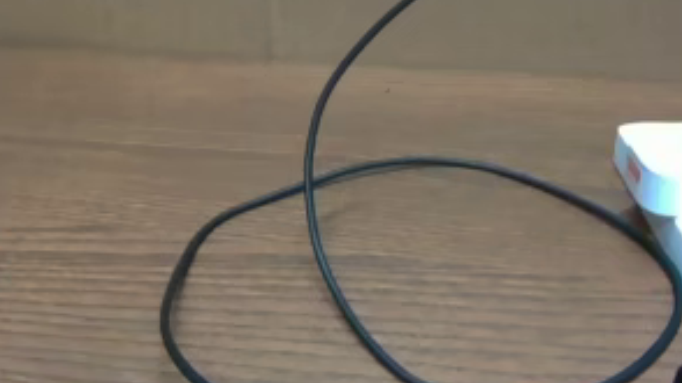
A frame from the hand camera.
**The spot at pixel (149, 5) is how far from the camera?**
~634 millimeters

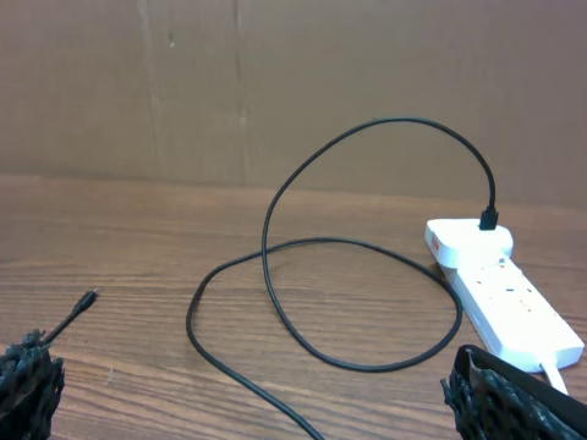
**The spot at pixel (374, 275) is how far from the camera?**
~428 millimeters

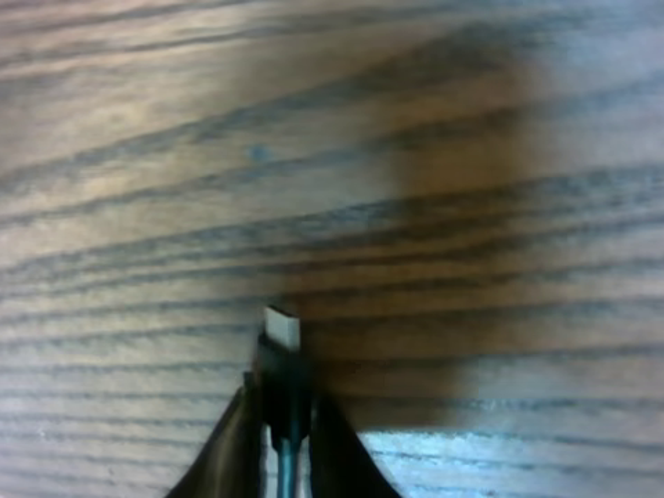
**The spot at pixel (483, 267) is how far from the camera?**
~82 millimeters

